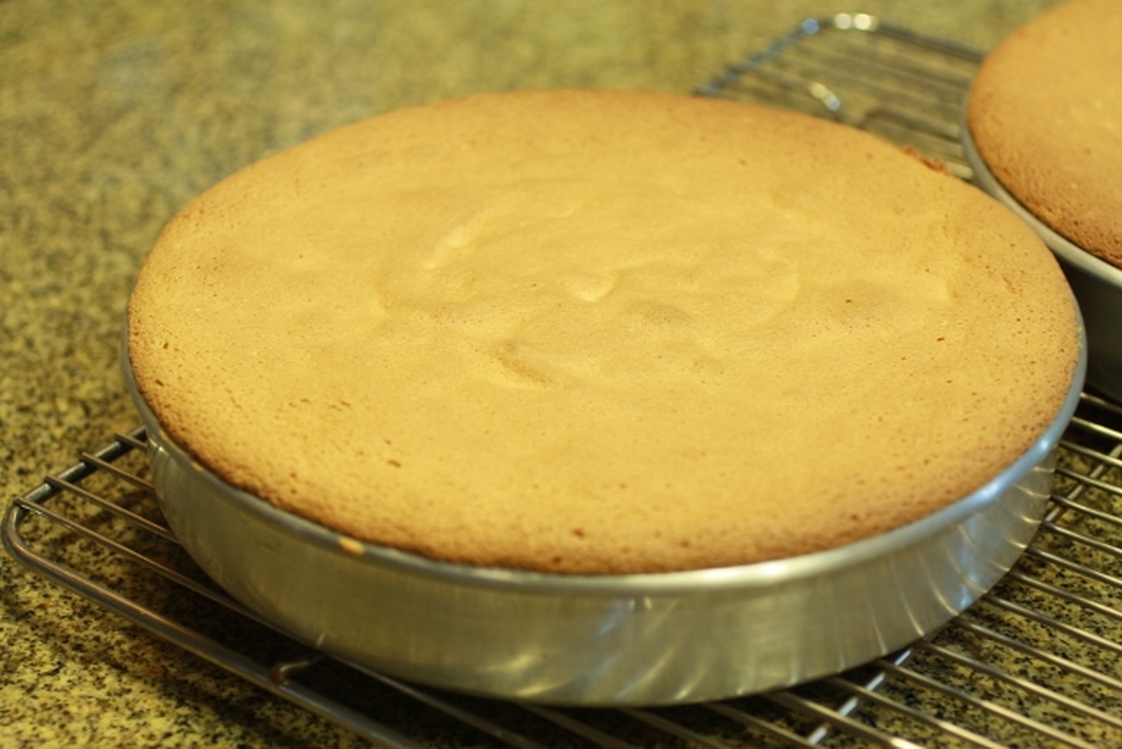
length estimate for the cake crust at (598, 330)	0.244 meters
the aluminum baking pan at (602, 613) range from camera	0.429 meters
distance camera to the cake crust at (598, 330)	0.505 meters
